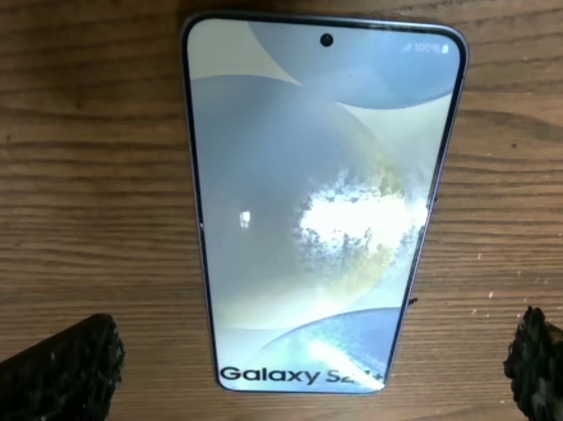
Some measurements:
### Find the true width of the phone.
7.7cm.

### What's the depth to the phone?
13.1cm.

